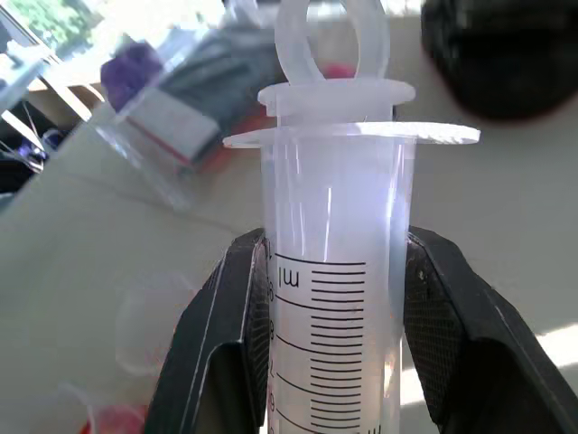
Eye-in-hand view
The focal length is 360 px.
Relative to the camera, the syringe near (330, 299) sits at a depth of eight centimetres.
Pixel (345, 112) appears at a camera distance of eight centimetres.
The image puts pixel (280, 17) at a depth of eight centimetres.
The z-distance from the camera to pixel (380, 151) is eight centimetres.
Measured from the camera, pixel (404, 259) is eight centimetres away.
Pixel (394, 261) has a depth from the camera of eight centimetres.
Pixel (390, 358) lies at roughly nine centimetres from the camera.
